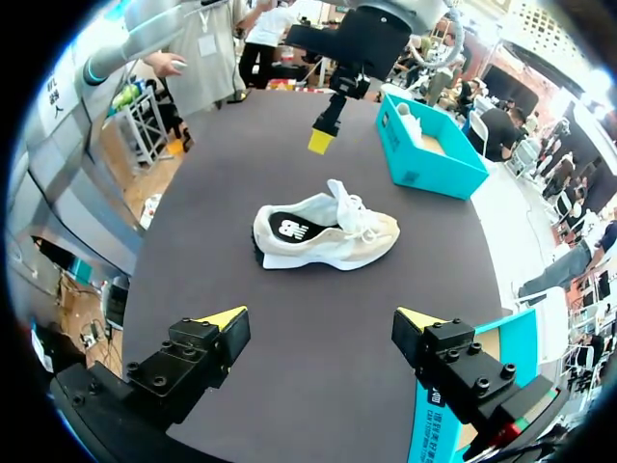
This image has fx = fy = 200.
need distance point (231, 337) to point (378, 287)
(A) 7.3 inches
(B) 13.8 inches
(B) 13.8 inches

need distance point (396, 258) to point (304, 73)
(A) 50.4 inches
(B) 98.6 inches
(B) 98.6 inches

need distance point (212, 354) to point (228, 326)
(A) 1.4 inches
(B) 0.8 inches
(B) 0.8 inches

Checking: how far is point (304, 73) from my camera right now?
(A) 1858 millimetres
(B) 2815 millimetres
(A) 1858 millimetres

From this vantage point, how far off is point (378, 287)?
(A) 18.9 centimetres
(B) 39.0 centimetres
(B) 39.0 centimetres

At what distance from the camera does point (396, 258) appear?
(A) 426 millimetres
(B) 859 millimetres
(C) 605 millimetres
(A) 426 millimetres

